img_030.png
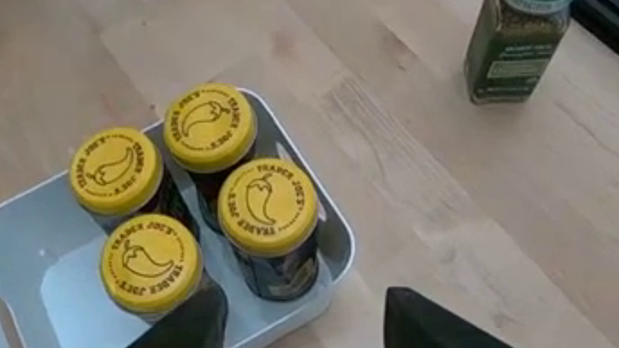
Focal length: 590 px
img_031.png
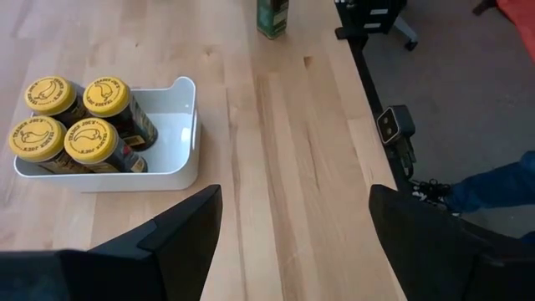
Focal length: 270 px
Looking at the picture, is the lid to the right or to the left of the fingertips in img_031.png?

left

